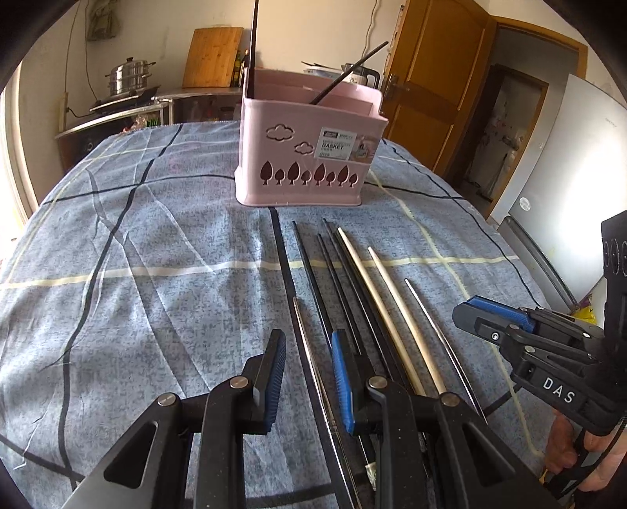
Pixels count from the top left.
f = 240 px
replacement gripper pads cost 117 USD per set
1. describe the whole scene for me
A table covered with a grey-blue striped cloth has black, light wooden and metallic sticks lying on it, with a pink plastic basket behind them. Black gripper jaws with blue pads reach in from the bottom, and a hand holds another black gripper on the right. Behind the table are a counter with a pot, a wooden door and a white fridge-like appliance.
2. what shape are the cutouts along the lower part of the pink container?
leaf or teardrop shapes
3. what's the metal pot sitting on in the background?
a stove on the counter
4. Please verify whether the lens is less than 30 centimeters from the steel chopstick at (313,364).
Yes
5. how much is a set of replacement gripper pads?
A set costs 117 USD.
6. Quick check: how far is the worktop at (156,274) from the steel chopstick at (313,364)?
Approximately 12.9 centimeters.
